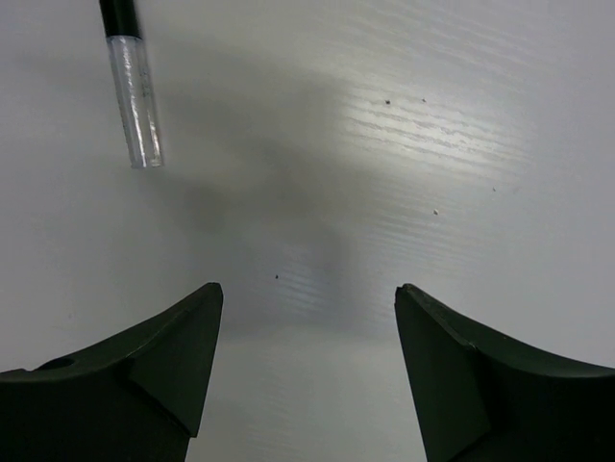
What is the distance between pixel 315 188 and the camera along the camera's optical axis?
0.188m

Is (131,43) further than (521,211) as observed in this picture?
No

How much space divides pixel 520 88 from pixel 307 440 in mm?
229

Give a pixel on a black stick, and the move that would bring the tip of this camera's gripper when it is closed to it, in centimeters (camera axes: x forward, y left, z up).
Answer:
(135, 96), offset (1.8, 7.7, 8.3)

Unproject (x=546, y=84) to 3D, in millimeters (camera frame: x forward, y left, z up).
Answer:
(173, -107, 70)

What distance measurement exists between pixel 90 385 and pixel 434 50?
17.7 centimetres

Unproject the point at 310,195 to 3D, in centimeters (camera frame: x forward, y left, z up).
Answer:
(18.9, 0.2, 2.0)

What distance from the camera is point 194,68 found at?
172 mm

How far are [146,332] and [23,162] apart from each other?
0.149 m

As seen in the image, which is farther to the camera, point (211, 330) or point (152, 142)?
point (152, 142)

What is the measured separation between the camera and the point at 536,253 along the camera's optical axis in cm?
19.7

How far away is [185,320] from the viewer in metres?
0.108

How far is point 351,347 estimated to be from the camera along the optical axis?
215mm

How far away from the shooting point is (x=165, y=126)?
17.9 cm

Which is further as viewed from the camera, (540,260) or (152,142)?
(540,260)

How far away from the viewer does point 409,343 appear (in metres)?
0.129

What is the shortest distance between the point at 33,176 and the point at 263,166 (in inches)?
4.58

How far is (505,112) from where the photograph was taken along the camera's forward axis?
17.6 cm
